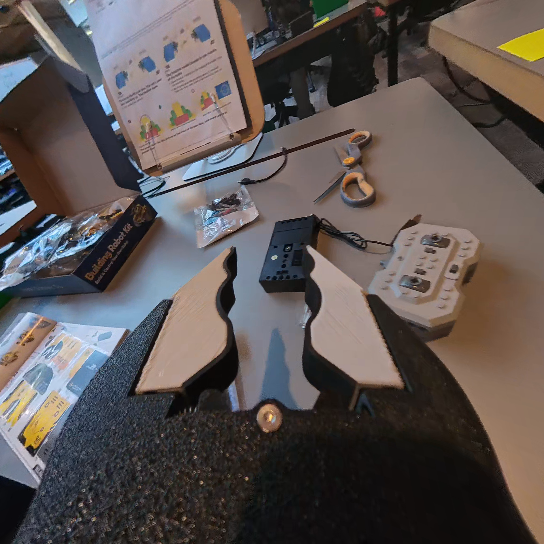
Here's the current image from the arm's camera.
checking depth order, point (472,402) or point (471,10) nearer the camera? Going with point (472,402).
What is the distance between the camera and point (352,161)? Estimated at 363 millimeters.
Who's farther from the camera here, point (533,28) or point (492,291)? Point (533,28), I'd say.
